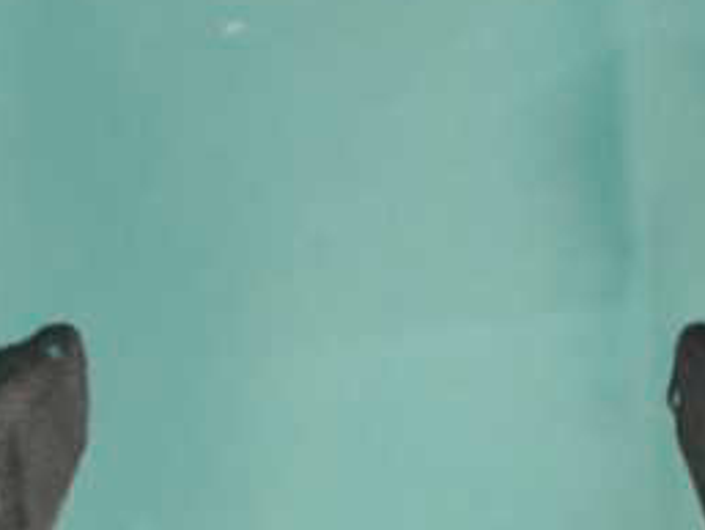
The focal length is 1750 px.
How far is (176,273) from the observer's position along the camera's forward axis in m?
0.433

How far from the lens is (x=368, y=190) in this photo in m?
0.425

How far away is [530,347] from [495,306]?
0.015 meters

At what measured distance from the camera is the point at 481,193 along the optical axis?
1.395 feet

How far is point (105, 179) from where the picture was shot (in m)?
0.424

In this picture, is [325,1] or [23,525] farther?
[325,1]

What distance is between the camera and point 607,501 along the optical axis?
1.509ft

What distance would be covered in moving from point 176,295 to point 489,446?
3.56 inches

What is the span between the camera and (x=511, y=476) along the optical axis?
457 mm

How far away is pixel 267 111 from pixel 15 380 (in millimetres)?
277

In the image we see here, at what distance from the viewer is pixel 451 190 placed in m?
0.425

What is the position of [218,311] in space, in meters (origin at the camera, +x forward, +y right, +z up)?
(0.438, -0.034, -0.012)

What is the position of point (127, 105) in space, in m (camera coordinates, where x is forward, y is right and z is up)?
(0.416, -0.054, 0.038)

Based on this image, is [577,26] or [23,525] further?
[577,26]

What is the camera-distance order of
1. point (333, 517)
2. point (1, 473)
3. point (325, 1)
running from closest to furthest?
point (1, 473), point (325, 1), point (333, 517)

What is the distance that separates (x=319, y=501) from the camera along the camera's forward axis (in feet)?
1.506

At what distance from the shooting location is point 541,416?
1.476 feet

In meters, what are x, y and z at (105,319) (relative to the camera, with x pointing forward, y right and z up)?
(0.438, -0.062, -0.014)

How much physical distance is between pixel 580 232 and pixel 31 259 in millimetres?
135

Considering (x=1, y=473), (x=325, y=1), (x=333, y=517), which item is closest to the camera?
(x=1, y=473)

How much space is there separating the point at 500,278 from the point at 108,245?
97 millimetres

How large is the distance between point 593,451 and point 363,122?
10.8 cm

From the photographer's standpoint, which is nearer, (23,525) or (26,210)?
(23,525)
